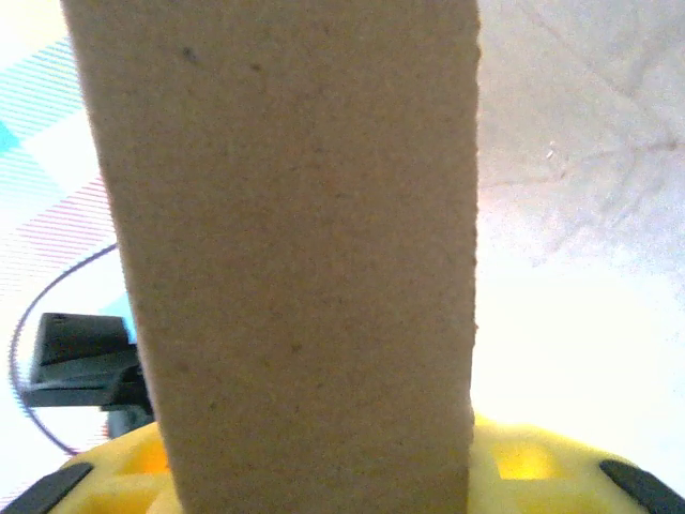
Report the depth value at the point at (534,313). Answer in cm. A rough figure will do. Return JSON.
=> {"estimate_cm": 21}
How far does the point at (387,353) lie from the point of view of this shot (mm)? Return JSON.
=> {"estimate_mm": 55}
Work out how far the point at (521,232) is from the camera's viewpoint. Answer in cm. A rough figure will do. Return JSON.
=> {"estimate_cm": 18}
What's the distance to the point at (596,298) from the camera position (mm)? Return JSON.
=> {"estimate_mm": 163}
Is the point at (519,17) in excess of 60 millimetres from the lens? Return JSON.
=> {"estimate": true}
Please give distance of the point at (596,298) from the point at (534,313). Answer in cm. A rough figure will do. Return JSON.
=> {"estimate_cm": 5}
